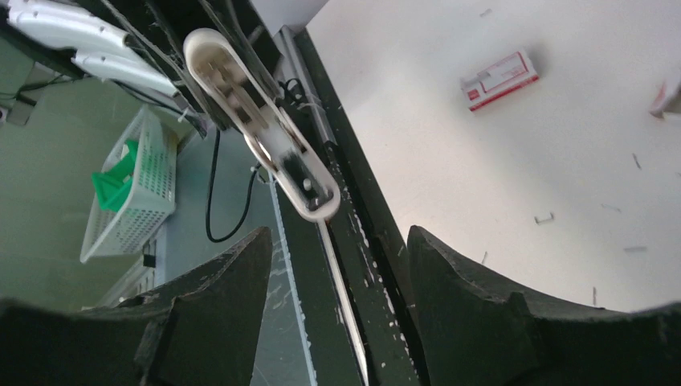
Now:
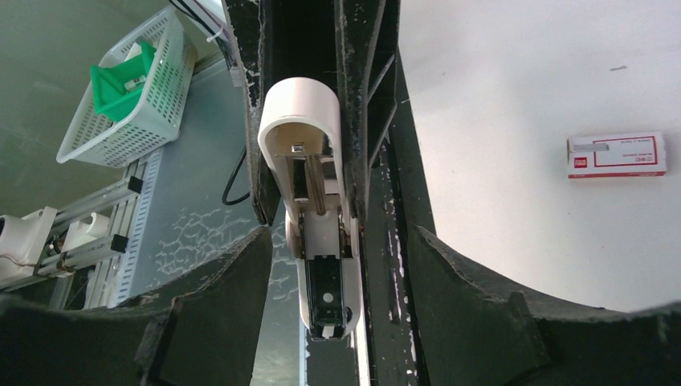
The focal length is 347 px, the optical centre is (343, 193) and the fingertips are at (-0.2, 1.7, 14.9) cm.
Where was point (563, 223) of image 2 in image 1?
[477, 149]
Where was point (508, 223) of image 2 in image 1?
[437, 167]
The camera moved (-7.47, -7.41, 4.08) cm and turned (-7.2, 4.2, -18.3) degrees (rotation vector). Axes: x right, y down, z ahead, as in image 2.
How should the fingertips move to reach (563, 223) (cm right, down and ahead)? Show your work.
Same point in image 1: (477, 149)
Lens distortion: small
Corrected for the turn = (477, 149) rotated by (7.2, -4.2, 18.3) degrees = (465, 147)
Disparity in x = 465 − 563 = -98 px
Pixels from centre = 465 − 343 = 122 px
Depth = (focal length × move right − pixels from centre × move ahead) ÷ disparity = (347 × (-7.47) − 122 × 4.08) ÷ (-98) = (-2592.09 − 497.76) ÷ (-98) = -3089.85 ÷ (-98) = 31.5 cm
Right of the camera ≈ 20.2 cm
Down from the camera ≈ 2.8 cm
From the fingertips = (right, down, depth) − fingertips = (20.2, 2.8, 31.5) − (-0.2, 1.7, 14.9) = (20.4, 1.1, 16.6) cm
Between the fingers? no
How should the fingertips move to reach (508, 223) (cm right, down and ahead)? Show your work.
Same point in image 1: (437, 167)
Lens distortion: small
Corrected for the turn = (437, 167) rotated by (7.2, -4.2, 18.3) degrees = (422, 151)
Disparity in x = 422 − 508 = -86 px
Pixels from centre = 422 − 343 = 79 px
Depth = (focal length × move right − pixels from centre × move ahead) ÷ disparity = (347 × (-7.47) − 79 × 4.08) ÷ (-86) = (-2592.09 − 322.32) ÷ (-86) = -2914.41 ÷ (-86) = 33.9 cm
Right of the camera = (x − centre x) × depth ÷ focal length = (508 − 343) × 33.9 ÷ 347 = 16.1 cm
Down from the camera = (y − centre y) × depth ÷ focal length = (223 − 193) × 33.9 ÷ 347 = 2.9 cm
From the fingertips = (right, down, depth) − fingertips = (16.1, 2.9, 33.9) − (-0.2, 1.7, 14.9) = (16.3, 1.2, 19.0) cm
Between the fingers? no
